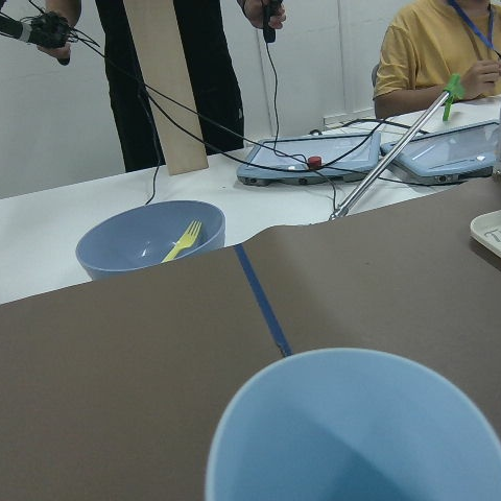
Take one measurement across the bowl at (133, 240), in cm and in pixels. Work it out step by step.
Actual size: about 19.4 cm
Edges: (77, 253), (223, 216)
Size in the image = sqrt((223 - 77)^2 + (253 - 216)^2) = 151 px
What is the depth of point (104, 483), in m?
0.320
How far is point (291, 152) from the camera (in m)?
1.053
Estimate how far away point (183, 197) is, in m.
0.985
